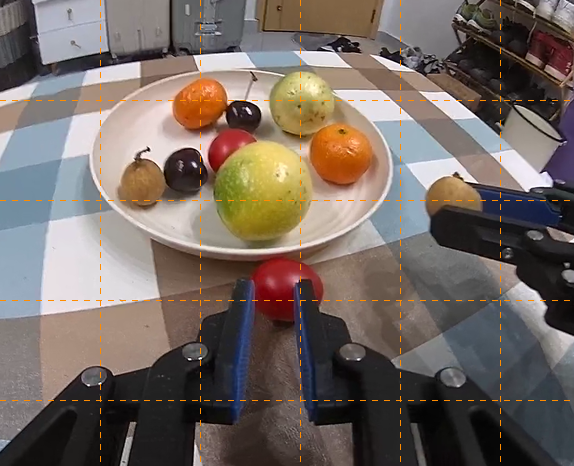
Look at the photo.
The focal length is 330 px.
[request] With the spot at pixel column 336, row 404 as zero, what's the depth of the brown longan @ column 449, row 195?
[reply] 3.3 in
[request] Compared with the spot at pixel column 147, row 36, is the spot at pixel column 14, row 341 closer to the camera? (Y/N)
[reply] Y
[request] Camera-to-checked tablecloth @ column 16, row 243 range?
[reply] 6.9 in
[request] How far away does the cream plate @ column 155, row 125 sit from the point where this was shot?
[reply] 10.6 in
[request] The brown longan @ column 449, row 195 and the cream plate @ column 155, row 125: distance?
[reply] 9.7 in
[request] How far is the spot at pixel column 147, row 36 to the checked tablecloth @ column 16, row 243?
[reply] 66.9 in
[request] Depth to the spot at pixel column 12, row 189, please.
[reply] 8.1 in
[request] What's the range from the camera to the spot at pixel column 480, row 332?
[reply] 7.5 in
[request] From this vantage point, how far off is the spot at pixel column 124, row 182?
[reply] 7.7 in
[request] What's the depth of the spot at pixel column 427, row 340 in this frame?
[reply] 7.2 in
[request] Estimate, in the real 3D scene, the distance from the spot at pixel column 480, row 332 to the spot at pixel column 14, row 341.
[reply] 11.6 in
